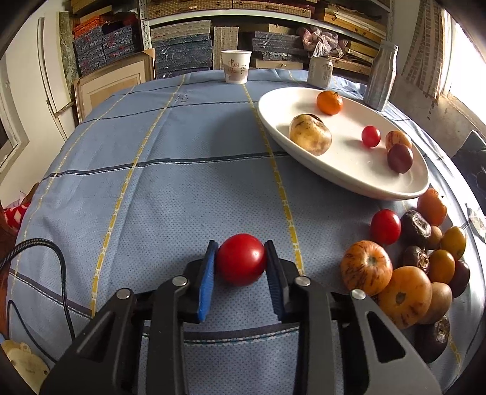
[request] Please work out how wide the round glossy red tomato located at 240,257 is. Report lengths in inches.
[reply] 1.1 inches.
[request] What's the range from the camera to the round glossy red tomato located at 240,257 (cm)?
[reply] 10.0 centimetres.
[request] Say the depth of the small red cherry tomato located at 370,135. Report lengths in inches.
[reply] 7.8 inches.
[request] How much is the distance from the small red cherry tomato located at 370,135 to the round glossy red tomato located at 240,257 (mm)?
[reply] 235 millimetres.
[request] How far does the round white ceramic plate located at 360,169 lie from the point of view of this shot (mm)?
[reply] 180 millimetres.
